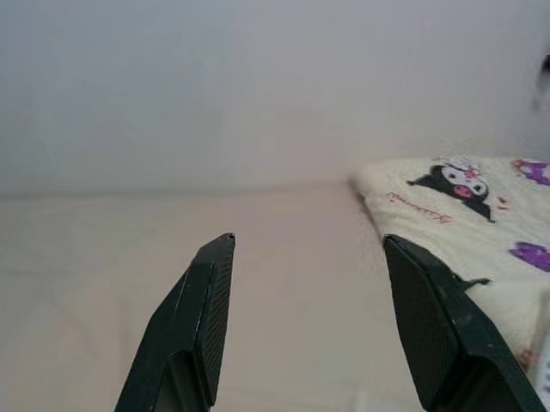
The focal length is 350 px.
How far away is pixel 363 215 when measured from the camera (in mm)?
901

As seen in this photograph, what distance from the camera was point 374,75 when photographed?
89.8 centimetres

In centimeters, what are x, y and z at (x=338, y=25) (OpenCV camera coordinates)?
(15.5, -42.7, 83.6)

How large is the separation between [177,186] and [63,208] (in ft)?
0.995

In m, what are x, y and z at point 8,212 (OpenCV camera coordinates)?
(-0.706, 0.029, 0.915)

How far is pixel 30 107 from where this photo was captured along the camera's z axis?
0.857 m

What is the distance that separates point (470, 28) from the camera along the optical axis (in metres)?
0.870

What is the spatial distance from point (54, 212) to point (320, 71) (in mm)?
786

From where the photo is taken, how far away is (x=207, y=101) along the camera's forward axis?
2.911ft

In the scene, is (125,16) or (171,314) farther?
(125,16)

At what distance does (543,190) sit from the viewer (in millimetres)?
907

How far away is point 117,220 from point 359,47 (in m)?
0.748

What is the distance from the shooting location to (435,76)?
0.918 metres

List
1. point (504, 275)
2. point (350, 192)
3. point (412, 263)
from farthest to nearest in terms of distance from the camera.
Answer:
point (350, 192) → point (504, 275) → point (412, 263)

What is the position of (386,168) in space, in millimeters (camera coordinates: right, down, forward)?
(309, -90, 954)

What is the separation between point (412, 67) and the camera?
89.9cm

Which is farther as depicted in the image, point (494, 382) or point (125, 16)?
point (125, 16)

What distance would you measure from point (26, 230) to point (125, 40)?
0.525 meters

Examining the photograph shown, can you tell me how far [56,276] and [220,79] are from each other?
1.937 ft

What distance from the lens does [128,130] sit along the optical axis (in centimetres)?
90.2

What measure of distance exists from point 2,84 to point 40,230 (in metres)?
0.363

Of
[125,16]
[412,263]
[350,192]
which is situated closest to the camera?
[412,263]

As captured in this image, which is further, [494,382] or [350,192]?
[350,192]
